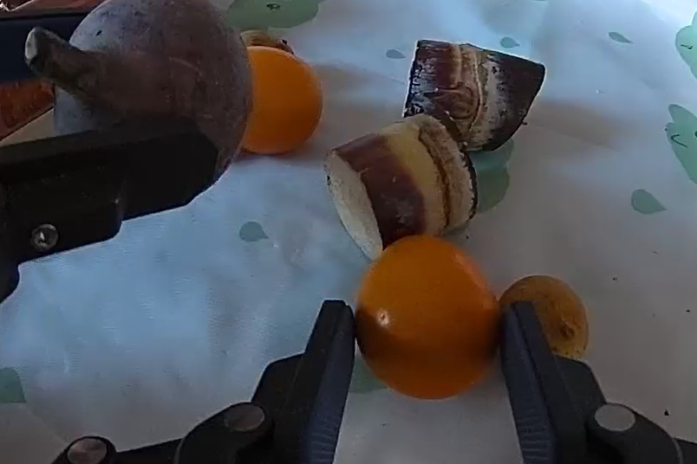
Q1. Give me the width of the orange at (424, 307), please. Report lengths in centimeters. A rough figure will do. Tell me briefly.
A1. About 3 cm across.

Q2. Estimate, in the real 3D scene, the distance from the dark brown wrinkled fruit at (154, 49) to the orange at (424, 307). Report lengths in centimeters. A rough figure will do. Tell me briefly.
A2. Best guess: 8 cm.

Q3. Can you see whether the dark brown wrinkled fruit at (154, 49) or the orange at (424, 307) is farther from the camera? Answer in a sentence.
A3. The orange, it's more distant.

